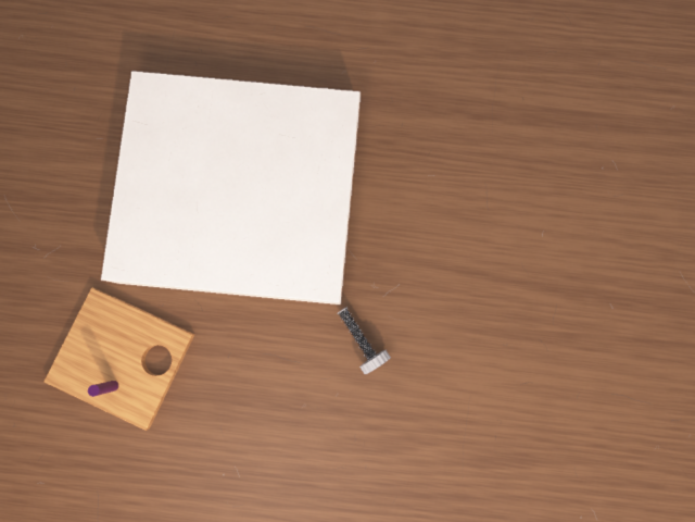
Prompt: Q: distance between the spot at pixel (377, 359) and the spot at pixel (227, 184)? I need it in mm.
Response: 210

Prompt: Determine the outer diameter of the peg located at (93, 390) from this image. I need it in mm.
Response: 10

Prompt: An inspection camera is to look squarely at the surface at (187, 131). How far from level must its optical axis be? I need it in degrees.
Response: 90

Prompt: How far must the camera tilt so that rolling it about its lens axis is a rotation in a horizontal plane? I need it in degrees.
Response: 7

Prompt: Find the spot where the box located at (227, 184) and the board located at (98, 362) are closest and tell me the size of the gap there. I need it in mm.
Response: 14

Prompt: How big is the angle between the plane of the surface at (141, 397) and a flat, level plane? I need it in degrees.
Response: 0

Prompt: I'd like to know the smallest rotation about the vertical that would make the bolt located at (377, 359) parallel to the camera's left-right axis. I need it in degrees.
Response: 57

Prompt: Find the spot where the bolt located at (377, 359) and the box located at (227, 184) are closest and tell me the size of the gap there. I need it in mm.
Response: 6

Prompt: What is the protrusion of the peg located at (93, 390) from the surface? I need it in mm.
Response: 42

